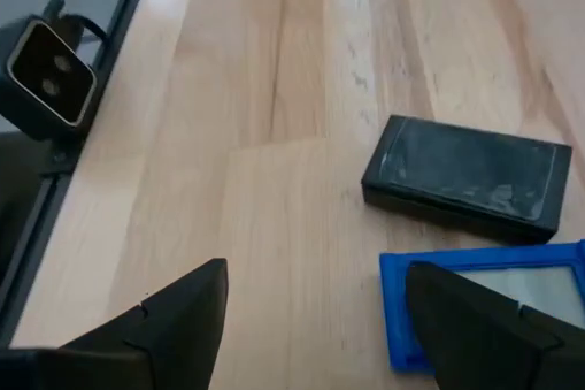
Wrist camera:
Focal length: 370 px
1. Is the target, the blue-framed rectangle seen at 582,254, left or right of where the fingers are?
Right
